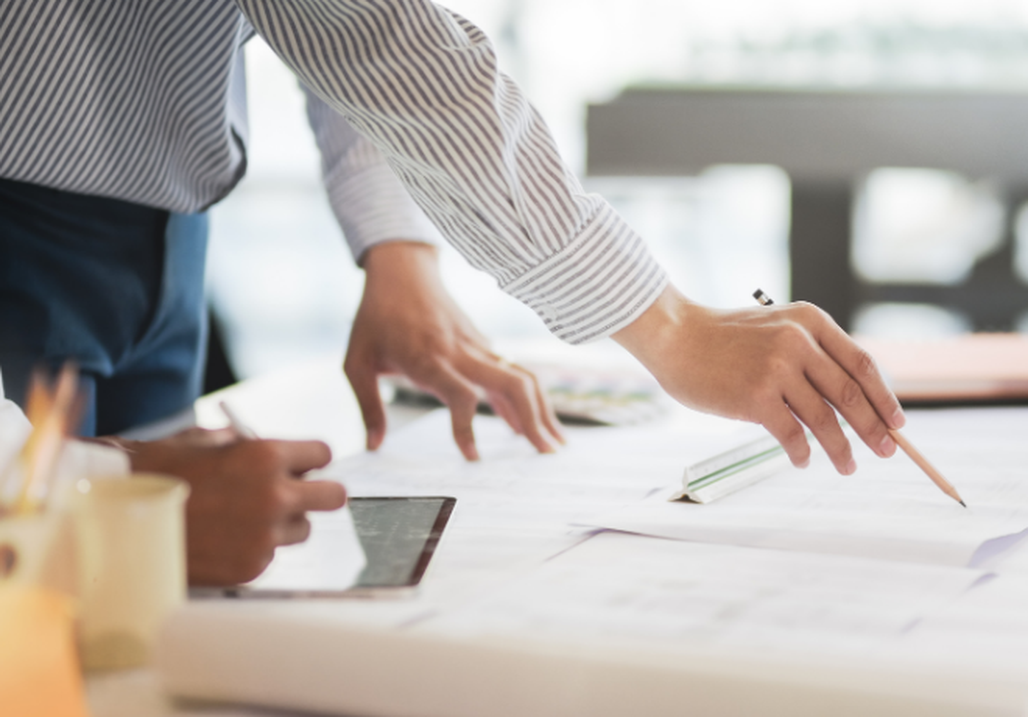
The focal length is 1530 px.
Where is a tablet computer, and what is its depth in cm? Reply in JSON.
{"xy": [382, 543], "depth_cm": 100.6}
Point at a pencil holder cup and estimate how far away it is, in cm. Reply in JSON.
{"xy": [128, 565], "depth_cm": 82.5}
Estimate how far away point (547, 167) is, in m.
1.184
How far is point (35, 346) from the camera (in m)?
1.379
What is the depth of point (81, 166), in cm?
132.8
